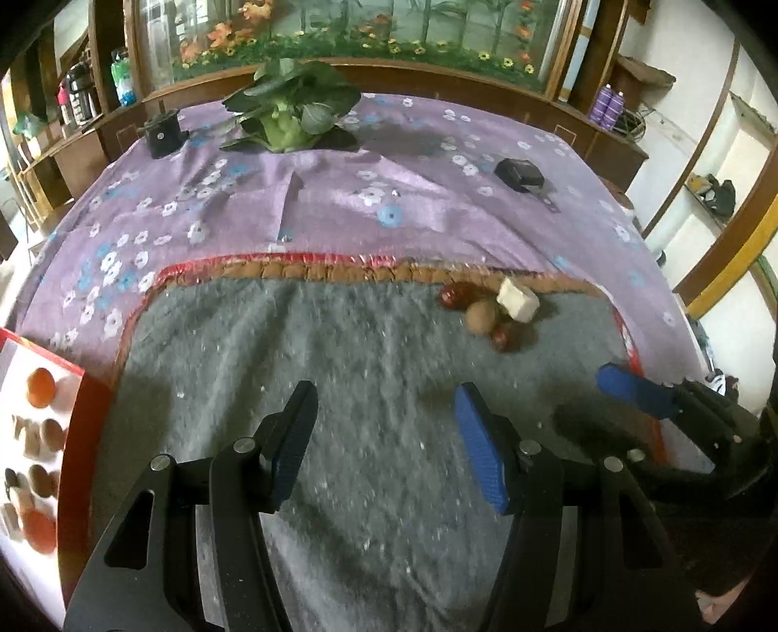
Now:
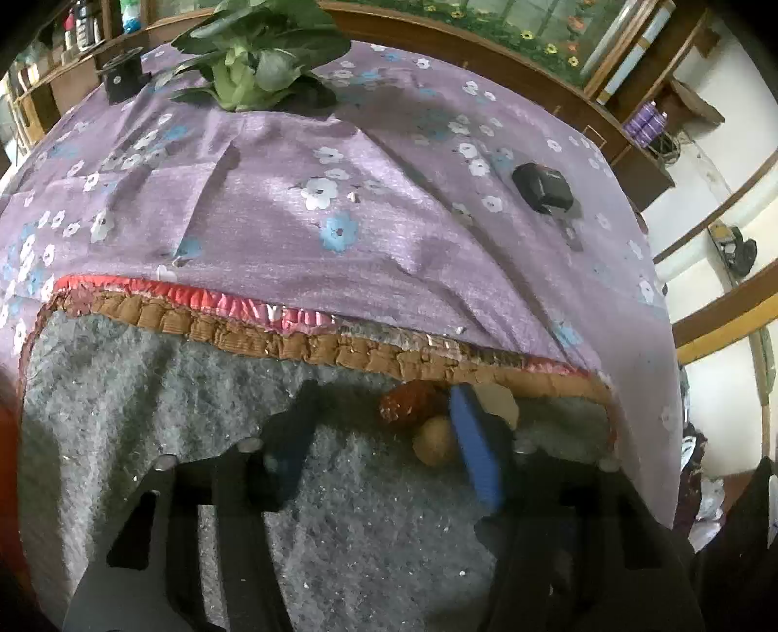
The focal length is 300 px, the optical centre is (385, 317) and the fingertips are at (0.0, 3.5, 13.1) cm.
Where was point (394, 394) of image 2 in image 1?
[453, 289]
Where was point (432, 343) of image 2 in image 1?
[468, 266]
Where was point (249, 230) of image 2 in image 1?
[328, 221]
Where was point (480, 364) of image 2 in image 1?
[503, 276]
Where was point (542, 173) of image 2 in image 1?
[516, 163]
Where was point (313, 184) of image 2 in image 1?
[366, 191]
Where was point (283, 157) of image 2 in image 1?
[335, 177]
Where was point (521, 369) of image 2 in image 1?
[531, 277]
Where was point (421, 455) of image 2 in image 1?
[472, 326]
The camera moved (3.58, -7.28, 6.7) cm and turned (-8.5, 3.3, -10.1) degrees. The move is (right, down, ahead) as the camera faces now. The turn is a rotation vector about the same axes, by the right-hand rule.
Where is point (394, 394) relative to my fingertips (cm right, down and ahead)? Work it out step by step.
In image 1: (453, 289)
Lens distortion: small
Corrected for the turn = (453, 289) rotated by (8.5, -3.3, 10.1) degrees = (444, 255)
Disparity in y = 255 - 394 = -139 px
Pixels from centre = 255 - 317 = -62 px
Depth = (focal length * move down - pixels from centre * move ahead) / disparity = (300 * (-7.28) - (-62) * 6.7) / (-139) = (-2184 - (-415.4)) / (-139) = -1768.6 / (-139) = 12.7 cm
Right of the camera = (x - centre x) * depth / focal length = (394 - 385) * 12.7 / 300 = 0.4 cm
Down from the camera = (y - centre y) * depth / focal length = (394 - 317) * 12.7 / 300 = 3.3 cm
Offset = (right, down, depth) - fingertips = (0.4, 3.3, 12.7) - (0.0, 3.5, 13.1) = (0.4, -0.2, -0.4) cm
Would the fingertips close on that exact spot? yes
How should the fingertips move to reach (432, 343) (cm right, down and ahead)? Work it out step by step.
In image 1: (468, 266)
Lens distortion: small
Corrected for the turn = (468, 266) rotated by (8.5, -3.3, 10.1) degrees = (464, 234)
Disparity in y = 234 - 343 = -109 px
Pixels from centre = 234 - 317 = -83 px
Depth = (focal length * move down - pixels from centre * move ahead) / disparity = (300 * (-7.28) - (-83) * 6.7) / (-109) = (-2184 - (-556.1)) / (-109) = -1627.9 / (-109) = 14.9 cm
Right of the camera = (x - centre x) * depth / focal length = (432 - 385) * 14.9 / 300 = 2.3 cm
Down from the camera = (y - centre y) * depth / focal length = (343 - 317) * 14.9 / 300 = 1.3 cm
Offset = (right, down, depth) - fingertips = (2.3, 1.3, 14.9) - (0.0, 3.5, 13.1) = (2.3, -2.2, 1.8) cm
Would the fingertips close on that exact spot? no
